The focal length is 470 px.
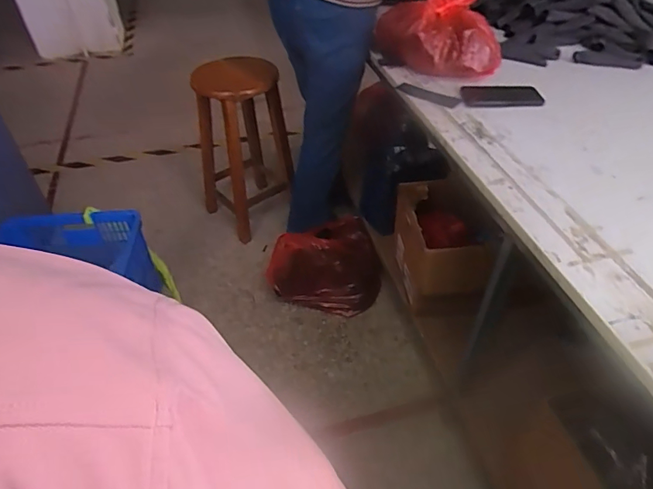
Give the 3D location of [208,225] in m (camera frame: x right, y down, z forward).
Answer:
(-0.542, -0.087, 2.130)

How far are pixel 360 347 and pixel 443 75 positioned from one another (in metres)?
0.88

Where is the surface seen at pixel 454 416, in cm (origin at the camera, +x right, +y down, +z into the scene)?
(32.5, 43.4, 117.6)

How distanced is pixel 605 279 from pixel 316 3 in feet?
3.14

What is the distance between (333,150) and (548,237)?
3.010ft

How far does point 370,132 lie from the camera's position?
1759 millimetres

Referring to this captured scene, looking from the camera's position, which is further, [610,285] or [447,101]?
[447,101]

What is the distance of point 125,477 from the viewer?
139mm

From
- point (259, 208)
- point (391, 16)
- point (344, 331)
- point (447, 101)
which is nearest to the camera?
point (447, 101)

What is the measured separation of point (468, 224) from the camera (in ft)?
4.31

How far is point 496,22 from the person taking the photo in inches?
54.20

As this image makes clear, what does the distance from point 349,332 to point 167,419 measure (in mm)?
1441

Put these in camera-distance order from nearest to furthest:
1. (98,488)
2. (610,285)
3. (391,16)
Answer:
1. (98,488)
2. (610,285)
3. (391,16)

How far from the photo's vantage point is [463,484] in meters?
1.07

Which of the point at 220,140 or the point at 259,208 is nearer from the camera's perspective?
the point at 259,208

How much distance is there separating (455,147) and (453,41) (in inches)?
11.81

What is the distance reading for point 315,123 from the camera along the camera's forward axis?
1455 millimetres

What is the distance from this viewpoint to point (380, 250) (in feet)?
5.18

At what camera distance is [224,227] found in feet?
6.77

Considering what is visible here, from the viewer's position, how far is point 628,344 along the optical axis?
1.824 ft

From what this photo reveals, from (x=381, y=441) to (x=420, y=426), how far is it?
0.362ft

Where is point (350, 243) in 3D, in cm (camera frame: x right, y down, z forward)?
(8.3, -0.5, 162.6)

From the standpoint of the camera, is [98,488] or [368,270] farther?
[368,270]
